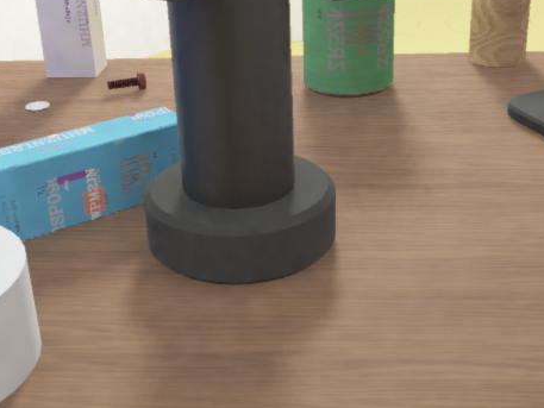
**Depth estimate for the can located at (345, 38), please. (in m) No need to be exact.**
0.68 meters

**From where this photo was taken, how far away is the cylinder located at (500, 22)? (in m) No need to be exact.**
0.75 meters

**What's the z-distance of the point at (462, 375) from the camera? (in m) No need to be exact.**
0.39 meters

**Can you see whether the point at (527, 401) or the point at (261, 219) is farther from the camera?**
the point at (261, 219)

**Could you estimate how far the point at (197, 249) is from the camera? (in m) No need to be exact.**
0.45 meters

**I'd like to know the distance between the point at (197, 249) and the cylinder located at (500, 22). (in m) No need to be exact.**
0.41 meters

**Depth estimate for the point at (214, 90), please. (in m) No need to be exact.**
0.43 meters

